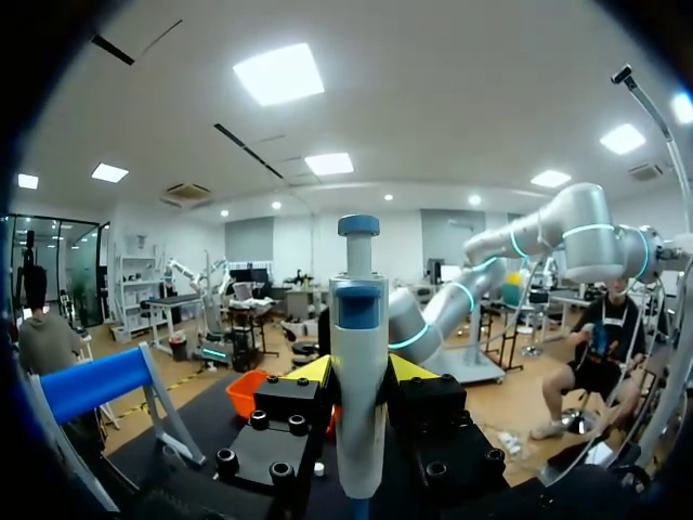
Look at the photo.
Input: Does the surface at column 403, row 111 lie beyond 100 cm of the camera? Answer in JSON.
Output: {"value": true}
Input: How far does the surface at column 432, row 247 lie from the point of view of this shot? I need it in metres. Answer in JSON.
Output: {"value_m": 5.243}
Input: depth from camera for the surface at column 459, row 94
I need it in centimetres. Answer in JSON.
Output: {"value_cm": 142.7}
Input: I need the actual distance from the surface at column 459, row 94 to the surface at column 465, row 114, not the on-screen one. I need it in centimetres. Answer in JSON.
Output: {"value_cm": 31.9}
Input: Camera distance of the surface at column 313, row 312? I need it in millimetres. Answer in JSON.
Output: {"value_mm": 4084}
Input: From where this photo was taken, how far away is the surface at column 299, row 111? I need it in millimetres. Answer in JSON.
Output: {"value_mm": 1751}
